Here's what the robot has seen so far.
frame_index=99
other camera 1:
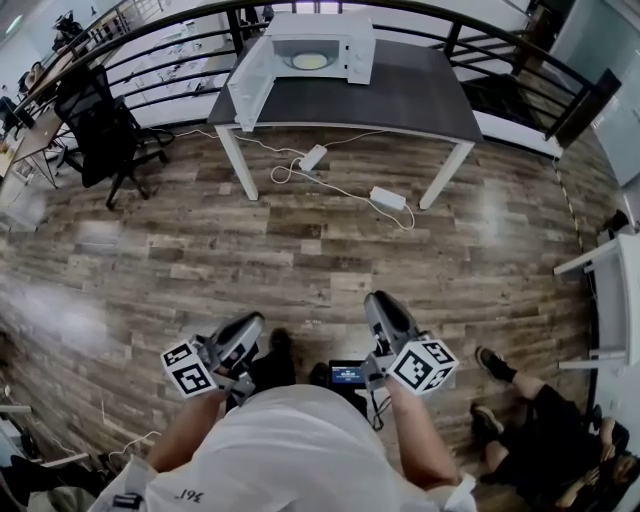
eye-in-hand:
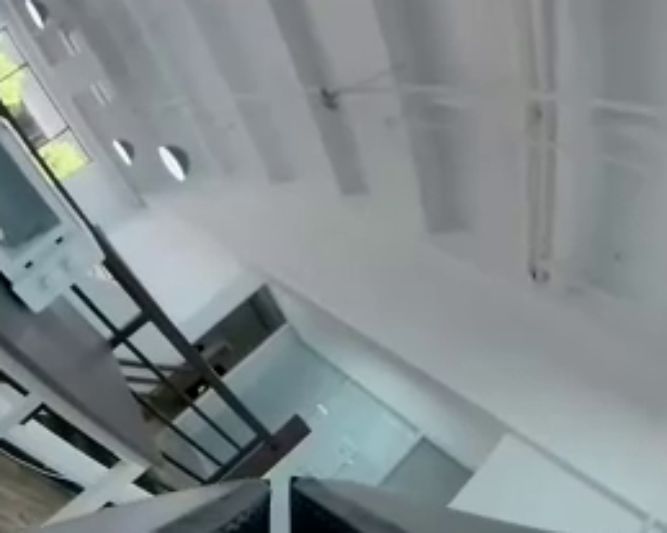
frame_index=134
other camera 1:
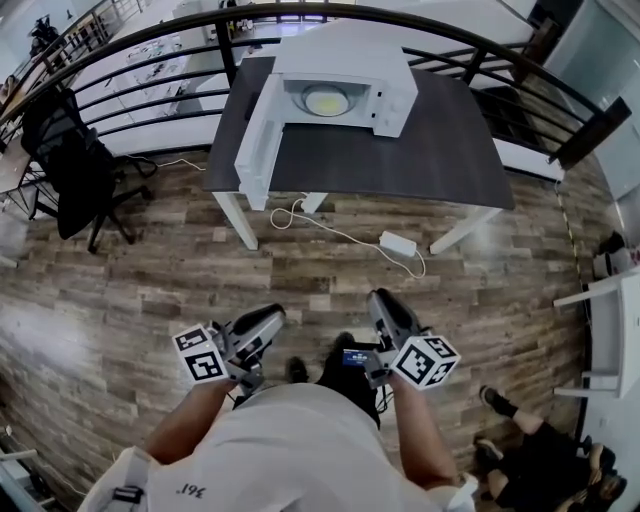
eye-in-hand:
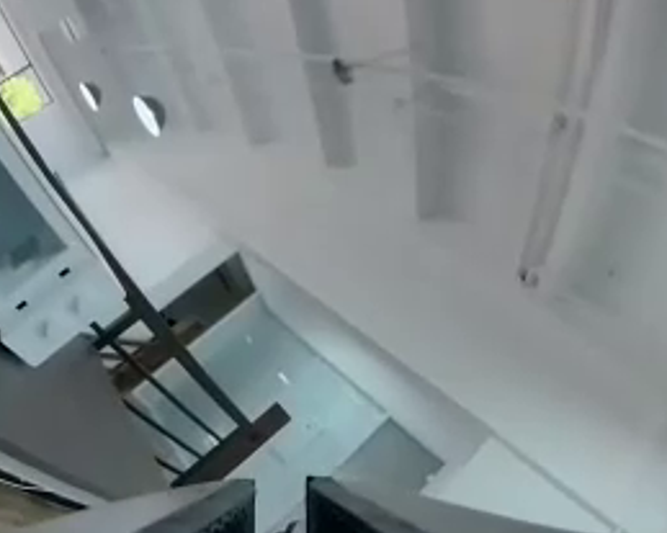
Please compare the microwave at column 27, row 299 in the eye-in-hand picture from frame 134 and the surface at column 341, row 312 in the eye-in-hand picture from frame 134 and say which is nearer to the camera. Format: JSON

{"value": "microwave at column 27, row 299 in the eye-in-hand picture from frame 134"}

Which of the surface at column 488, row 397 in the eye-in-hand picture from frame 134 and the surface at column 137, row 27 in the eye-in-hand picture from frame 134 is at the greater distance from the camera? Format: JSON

{"value": "surface at column 137, row 27 in the eye-in-hand picture from frame 134"}

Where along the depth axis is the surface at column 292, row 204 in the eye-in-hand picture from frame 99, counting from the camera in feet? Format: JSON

{"value_ft": 17.4}

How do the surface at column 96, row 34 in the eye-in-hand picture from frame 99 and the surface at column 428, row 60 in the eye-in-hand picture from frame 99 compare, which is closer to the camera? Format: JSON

{"value": "surface at column 428, row 60 in the eye-in-hand picture from frame 99"}

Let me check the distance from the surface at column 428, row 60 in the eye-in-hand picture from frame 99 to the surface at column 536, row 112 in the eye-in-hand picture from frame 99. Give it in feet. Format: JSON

{"value_ft": 3.3}

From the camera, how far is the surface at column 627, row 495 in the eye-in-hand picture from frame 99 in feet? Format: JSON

{"value_ft": 6.0}

